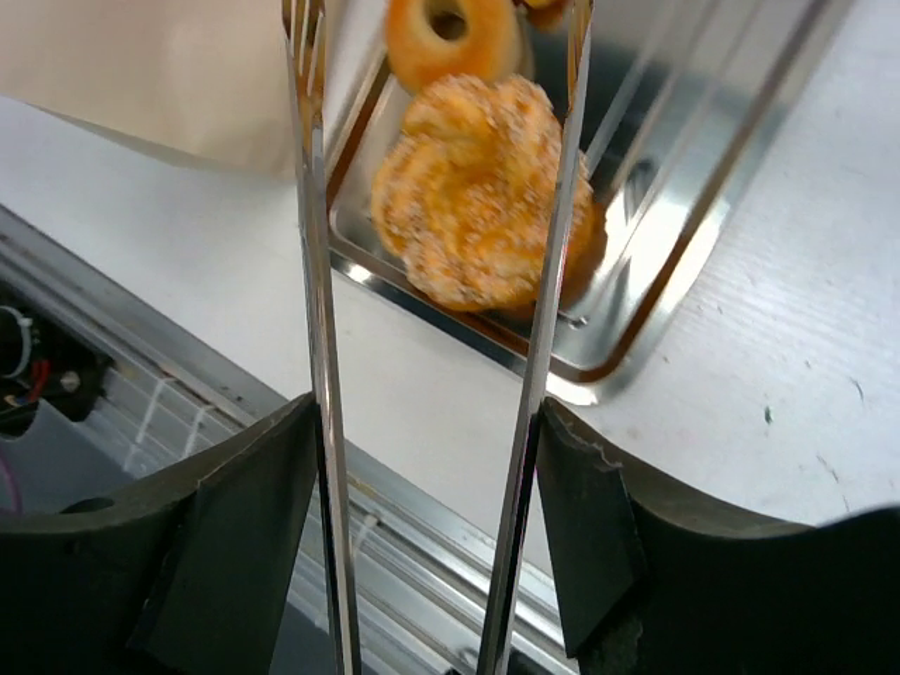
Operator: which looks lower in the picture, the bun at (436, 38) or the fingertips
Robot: The fingertips.
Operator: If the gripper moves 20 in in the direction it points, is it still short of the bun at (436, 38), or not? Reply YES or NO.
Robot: NO.
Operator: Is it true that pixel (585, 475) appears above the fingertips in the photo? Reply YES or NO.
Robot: NO.
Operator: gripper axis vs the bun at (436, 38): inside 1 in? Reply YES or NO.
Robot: YES.
